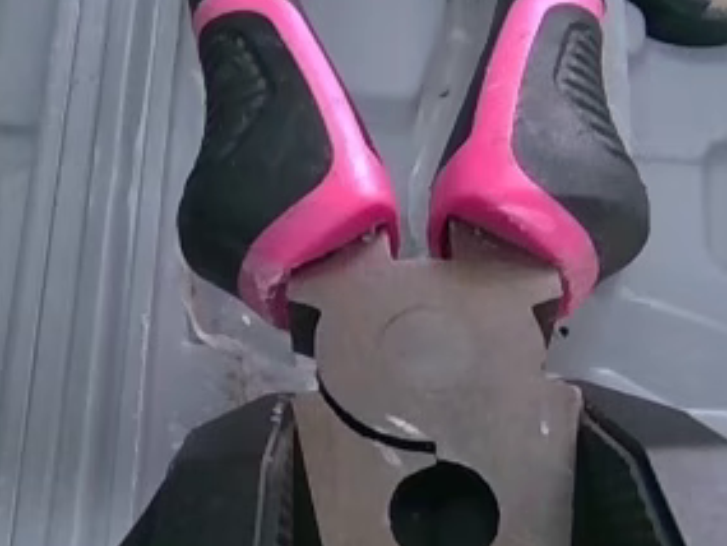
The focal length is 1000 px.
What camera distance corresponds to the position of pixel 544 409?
87 mm

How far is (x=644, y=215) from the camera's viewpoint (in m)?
0.101

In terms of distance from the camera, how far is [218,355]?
150 millimetres

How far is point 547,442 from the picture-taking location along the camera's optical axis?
85 millimetres

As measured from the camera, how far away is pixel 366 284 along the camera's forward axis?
94 millimetres

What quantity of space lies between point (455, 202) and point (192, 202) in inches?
1.04

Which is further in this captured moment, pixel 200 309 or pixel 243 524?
pixel 200 309

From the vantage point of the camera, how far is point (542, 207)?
0.312 feet

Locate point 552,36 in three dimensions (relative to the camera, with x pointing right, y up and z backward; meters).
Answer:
(0.021, 0.026, -0.113)

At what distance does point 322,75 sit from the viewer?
109 mm

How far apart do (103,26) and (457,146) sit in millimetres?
81

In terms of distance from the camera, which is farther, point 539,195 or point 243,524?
point 539,195

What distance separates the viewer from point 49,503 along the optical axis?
135 millimetres

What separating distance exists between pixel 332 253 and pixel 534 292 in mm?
19

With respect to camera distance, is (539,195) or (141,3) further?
(141,3)

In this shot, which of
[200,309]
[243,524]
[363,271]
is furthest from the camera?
[200,309]

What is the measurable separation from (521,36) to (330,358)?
0.149 feet

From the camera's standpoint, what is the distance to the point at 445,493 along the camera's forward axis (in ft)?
0.279

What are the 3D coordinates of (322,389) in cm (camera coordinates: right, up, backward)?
(-0.4, -1.0, -8.9)

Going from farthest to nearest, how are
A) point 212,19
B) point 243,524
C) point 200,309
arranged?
1. point 200,309
2. point 212,19
3. point 243,524

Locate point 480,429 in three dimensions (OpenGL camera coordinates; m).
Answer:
(0.010, -0.013, -0.085)

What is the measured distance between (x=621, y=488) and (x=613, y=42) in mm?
113
